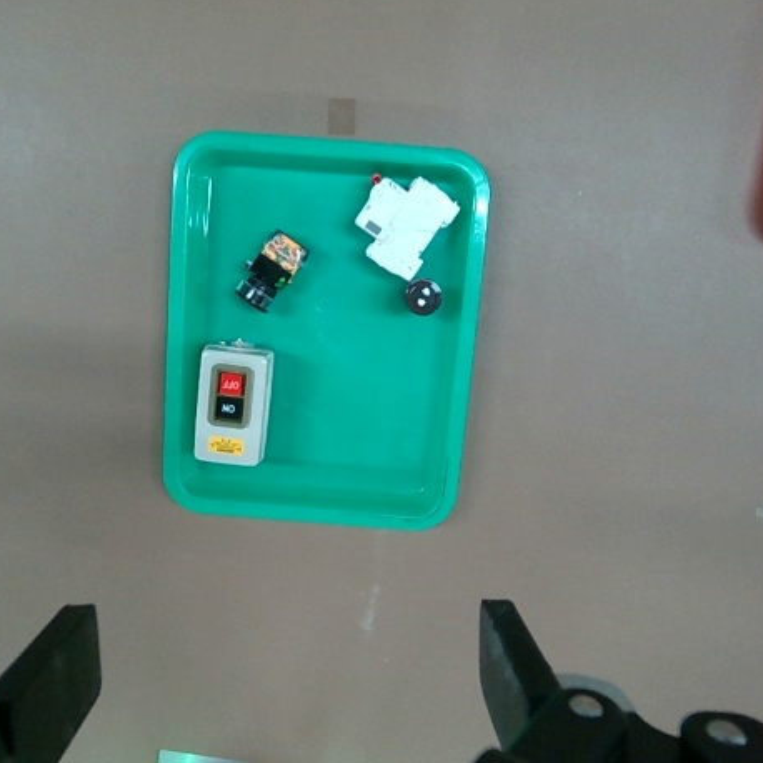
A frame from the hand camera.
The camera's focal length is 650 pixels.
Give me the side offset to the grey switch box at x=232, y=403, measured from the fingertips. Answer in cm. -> left: 7.4 cm
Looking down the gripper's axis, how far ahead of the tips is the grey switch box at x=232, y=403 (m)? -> approximately 0.375 m
